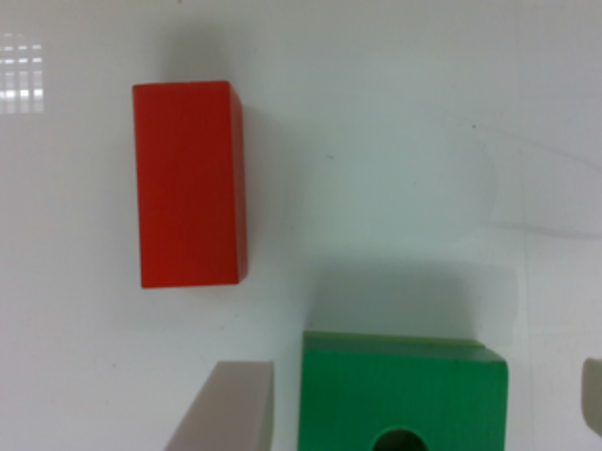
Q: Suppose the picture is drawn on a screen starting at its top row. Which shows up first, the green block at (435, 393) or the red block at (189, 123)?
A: the red block
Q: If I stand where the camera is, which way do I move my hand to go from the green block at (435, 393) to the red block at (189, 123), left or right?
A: left
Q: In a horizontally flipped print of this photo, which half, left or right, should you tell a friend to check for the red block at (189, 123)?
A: right
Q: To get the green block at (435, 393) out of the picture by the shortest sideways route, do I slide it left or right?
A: right
